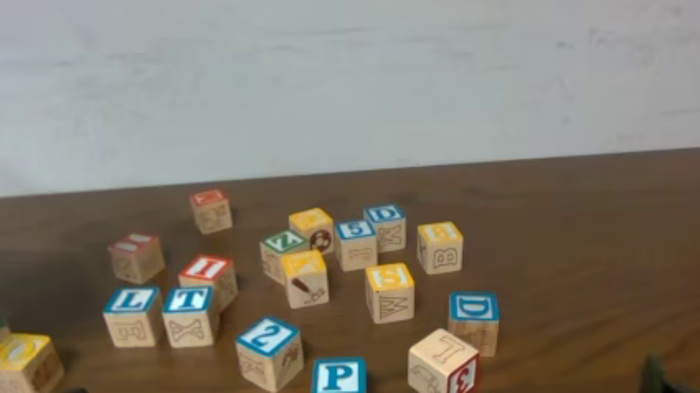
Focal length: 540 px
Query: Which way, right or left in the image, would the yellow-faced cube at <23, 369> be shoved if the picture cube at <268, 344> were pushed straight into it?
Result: left
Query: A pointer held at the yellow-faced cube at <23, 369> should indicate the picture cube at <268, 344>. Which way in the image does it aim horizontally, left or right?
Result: right
